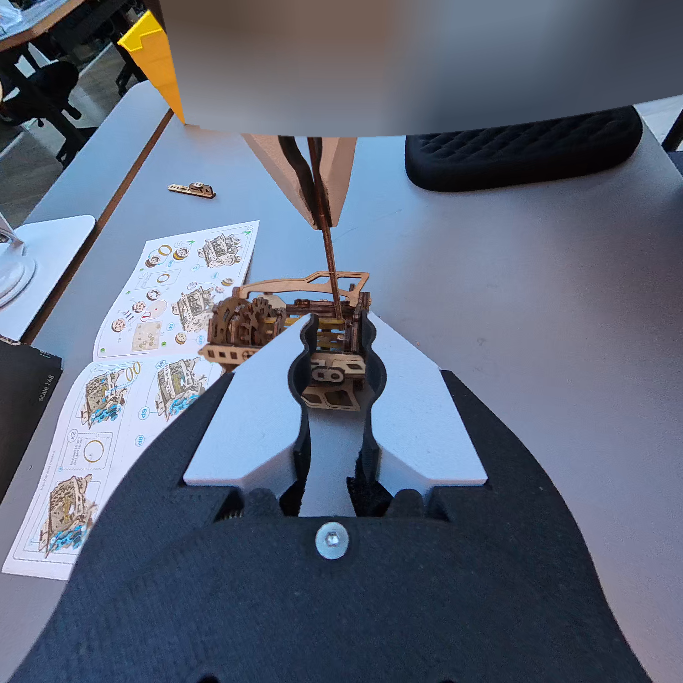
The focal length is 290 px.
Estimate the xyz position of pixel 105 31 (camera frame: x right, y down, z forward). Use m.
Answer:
(-1.682, -2.206, 2.039)

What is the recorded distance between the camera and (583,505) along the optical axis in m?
0.14

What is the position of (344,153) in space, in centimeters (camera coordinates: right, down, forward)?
(0.1, -7.7, 11.8)

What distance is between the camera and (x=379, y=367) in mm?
98

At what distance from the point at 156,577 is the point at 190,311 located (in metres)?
0.24

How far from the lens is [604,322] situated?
17.9 cm

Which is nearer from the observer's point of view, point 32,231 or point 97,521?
point 97,521

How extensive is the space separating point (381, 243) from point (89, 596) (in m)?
0.25

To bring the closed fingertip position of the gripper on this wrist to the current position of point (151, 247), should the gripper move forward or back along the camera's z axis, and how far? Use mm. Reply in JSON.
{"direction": "forward", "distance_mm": 171}

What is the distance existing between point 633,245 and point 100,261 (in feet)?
1.65

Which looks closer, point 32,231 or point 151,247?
point 151,247

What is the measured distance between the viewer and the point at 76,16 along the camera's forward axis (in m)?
1.62

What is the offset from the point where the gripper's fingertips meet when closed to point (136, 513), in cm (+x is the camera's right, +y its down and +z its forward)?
(-4.1, 4.9, -9.5)

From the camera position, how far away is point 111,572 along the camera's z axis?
5.0 centimetres

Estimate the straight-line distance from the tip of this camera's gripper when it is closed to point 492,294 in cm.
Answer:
12.2

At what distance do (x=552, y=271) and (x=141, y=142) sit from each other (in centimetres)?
60.5

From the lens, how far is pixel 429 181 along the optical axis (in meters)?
0.26

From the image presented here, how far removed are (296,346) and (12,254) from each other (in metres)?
0.50

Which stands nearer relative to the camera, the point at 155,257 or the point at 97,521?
the point at 97,521

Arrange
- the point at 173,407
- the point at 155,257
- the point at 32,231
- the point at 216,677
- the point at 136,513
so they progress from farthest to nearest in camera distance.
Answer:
1. the point at 32,231
2. the point at 155,257
3. the point at 173,407
4. the point at 136,513
5. the point at 216,677

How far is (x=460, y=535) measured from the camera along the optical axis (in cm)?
5.1

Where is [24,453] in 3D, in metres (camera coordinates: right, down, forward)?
(-0.258, 0.091, 0.233)

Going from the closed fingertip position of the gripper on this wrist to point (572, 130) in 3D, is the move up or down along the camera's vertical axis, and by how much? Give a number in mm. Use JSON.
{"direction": "up", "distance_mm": 158}

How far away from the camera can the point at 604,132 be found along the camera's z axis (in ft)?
0.74

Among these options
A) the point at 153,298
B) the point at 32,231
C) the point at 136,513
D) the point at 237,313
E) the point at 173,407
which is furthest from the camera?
the point at 32,231

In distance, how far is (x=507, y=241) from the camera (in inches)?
8.77

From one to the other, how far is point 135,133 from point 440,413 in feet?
2.19
